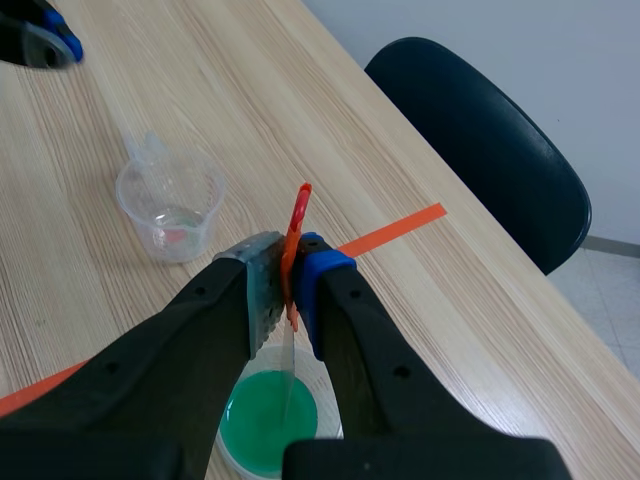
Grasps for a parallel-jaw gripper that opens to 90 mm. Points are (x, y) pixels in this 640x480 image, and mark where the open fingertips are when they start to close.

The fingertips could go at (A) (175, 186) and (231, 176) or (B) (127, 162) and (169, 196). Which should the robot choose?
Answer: B

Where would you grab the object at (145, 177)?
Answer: [[113, 176], [171, 195]]

